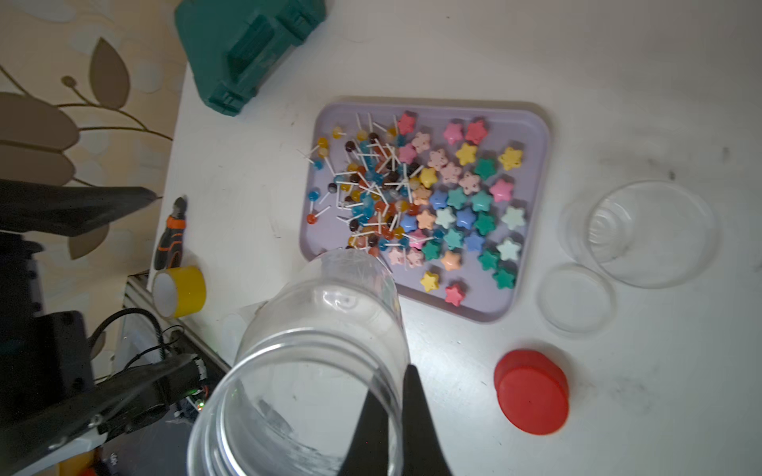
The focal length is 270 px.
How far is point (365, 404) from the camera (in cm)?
7.5
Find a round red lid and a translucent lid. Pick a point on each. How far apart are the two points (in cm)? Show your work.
Round red lid: pixel (530, 380), depth ≈ 26.4 cm
Translucent lid: pixel (575, 294), depth ≈ 27.1 cm
Offset across the image ≈ 9.2 cm
Depth offset = 27.1 − 26.4 = 0.7 cm
Total distance = √(offset across the image² + depth offset²) = √(9.2² + 0.7²) = 9.2 cm
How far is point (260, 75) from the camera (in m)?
0.430
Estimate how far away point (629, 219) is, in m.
0.252
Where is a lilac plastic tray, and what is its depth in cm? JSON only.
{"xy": [517, 129], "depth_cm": 28.8}
